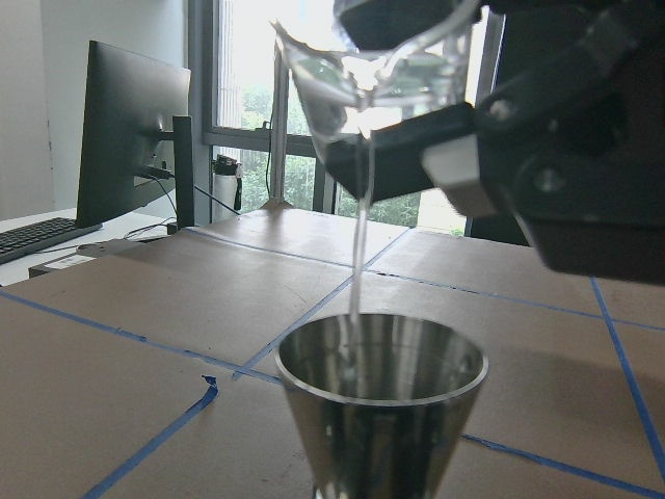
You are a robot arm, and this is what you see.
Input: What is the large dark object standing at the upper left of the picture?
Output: It is a computer monitor, seen at an angle.
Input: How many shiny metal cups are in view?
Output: One
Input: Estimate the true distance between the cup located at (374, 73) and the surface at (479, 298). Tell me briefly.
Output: approx 66.1 centimetres
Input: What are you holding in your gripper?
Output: I am holding a clear, transparent cup that is pouring out liquid.
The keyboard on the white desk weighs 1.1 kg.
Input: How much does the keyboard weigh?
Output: 1.1 kg
